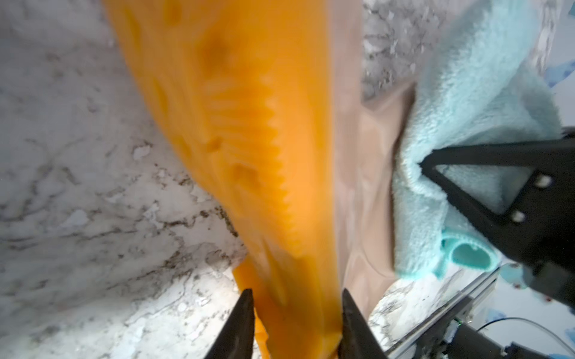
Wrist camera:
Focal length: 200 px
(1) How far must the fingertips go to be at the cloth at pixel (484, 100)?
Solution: It's 15 cm.
